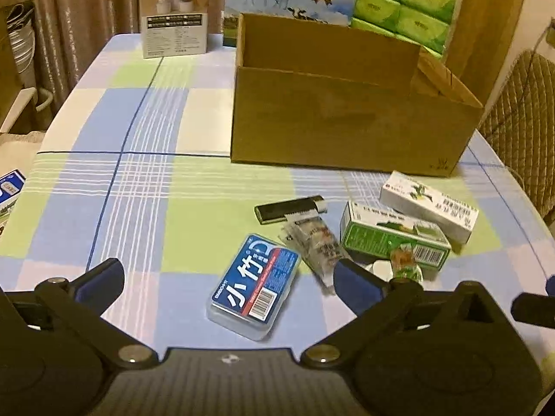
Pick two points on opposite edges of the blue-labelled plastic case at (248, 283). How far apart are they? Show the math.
Actual size ≈ 5.3 cm
Endpoints: (225, 273), (285, 301)
Size in pixels = √((285 − 225)² + (301 − 273)²) = 66 px
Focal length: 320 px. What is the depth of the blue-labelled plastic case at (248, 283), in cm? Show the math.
Distance = focal length × actual size / size in pixels = 320 × 5.3 / 66 = 25.7 cm
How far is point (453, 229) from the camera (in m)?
0.292
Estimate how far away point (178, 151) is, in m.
0.407
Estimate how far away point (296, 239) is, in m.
0.305
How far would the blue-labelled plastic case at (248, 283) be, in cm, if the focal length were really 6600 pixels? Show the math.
Distance = focal length × actual size / size in pixels = 6600 × 5.3 / 66 = 530.0 cm
